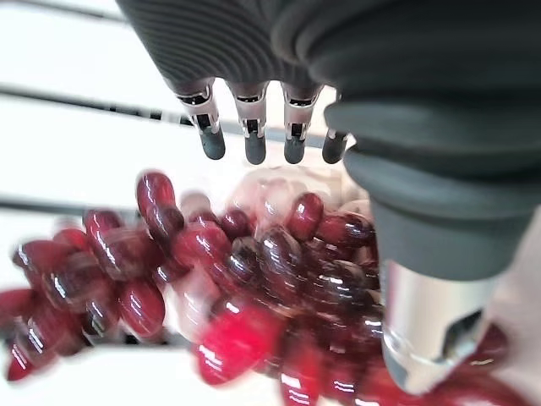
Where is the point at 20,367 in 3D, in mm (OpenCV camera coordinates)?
(-135, 78, 139)

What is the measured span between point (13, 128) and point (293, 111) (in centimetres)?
18.3

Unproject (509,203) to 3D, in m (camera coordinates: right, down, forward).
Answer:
(0.044, -0.003, 0.050)

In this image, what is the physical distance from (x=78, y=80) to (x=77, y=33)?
1.50 inches

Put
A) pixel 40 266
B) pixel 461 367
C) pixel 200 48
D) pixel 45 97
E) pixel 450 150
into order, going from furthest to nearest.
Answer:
pixel 45 97, pixel 40 266, pixel 461 367, pixel 200 48, pixel 450 150

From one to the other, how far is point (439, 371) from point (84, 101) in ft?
0.795

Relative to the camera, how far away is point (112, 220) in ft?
0.537

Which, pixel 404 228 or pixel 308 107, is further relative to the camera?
pixel 308 107

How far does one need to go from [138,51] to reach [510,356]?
0.278 metres

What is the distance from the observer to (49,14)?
18.8 cm

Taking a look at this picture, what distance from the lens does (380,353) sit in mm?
117

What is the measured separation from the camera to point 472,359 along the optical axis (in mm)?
109

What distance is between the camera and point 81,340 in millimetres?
150

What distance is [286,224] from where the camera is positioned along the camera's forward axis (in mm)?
163

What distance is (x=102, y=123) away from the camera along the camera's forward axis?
0.593 ft

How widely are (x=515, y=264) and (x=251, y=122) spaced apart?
0.143 meters

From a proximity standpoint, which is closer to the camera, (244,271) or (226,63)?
(226,63)

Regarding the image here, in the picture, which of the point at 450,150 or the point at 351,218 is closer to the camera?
the point at 450,150

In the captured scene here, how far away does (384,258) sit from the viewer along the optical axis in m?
0.074

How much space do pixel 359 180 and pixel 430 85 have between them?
0.024m

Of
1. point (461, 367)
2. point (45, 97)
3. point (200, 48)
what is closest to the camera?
point (200, 48)

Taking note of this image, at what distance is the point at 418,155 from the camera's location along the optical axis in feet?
0.171

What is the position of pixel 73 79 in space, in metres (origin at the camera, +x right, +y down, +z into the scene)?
(-0.139, -0.096, 0.183)
